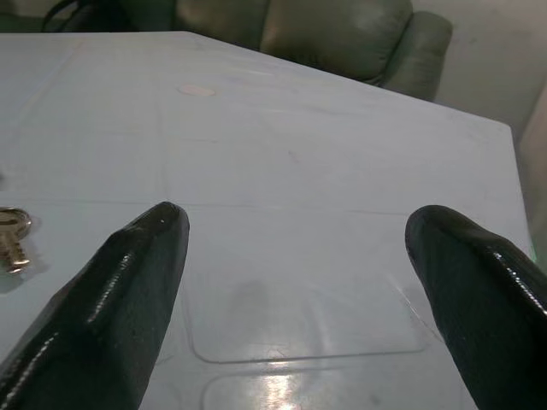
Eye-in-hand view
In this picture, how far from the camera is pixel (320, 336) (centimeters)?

Somewhere near 15.4 cm.

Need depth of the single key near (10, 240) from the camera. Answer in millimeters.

It's roughly 163 mm from the lens.

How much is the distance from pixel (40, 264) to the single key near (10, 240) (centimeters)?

Somewhere around 2.2 cm.

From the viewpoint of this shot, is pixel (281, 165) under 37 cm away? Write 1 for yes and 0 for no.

1

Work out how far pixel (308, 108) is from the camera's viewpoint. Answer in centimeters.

It's roughly 45.0 cm from the lens.

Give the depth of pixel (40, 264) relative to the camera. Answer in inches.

Approximately 6.2 in.

